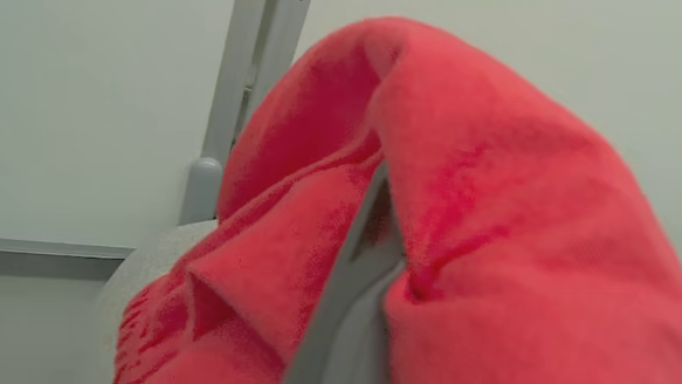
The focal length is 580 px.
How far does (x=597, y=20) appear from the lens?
73.9 centimetres

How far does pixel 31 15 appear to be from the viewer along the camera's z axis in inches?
24.03

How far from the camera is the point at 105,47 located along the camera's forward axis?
2.118ft

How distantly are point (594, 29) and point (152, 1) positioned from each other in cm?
56.9

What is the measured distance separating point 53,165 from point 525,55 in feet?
2.014

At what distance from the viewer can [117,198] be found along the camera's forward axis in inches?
30.20

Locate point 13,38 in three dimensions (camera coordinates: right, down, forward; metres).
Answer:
(-0.344, -0.163, 0.621)

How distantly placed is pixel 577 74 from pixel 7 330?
31.61 inches

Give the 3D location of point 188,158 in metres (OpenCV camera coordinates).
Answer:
(-0.191, -0.044, 0.752)

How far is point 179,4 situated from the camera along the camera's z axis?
2.078 ft

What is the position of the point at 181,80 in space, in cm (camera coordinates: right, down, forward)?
(-18.6, -13.3, 68.8)

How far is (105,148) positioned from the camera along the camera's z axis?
72.1 centimetres

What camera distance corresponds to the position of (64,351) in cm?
73.4

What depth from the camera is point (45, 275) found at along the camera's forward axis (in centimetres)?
81.3

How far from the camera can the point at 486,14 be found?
0.704 metres

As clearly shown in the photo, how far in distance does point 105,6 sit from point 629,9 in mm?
663
